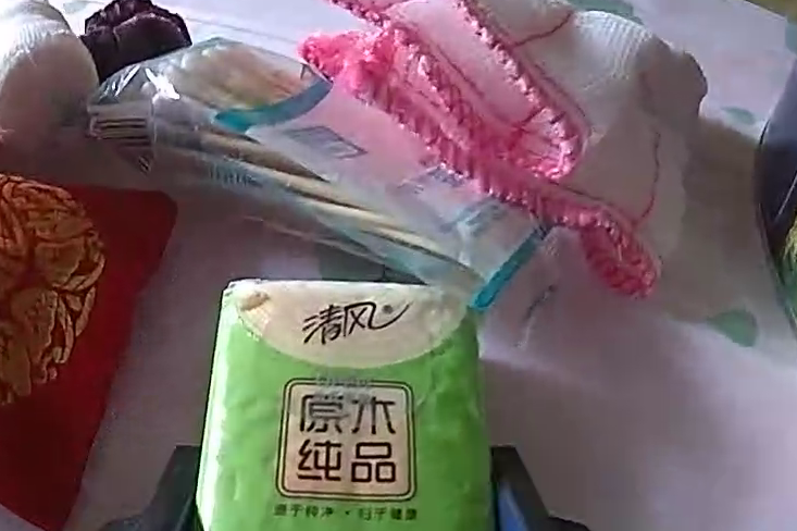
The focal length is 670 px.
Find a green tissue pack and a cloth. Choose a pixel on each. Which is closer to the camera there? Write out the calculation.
Green tissue pack: at (347, 511), depth: about 10.0 cm
Cloth: at (571, 113), depth: about 13.8 cm
Compare the depths: 10.0 < 13.8
Closer: green tissue pack
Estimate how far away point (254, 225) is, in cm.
17.3
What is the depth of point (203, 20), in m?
0.259
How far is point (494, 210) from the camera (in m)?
0.139
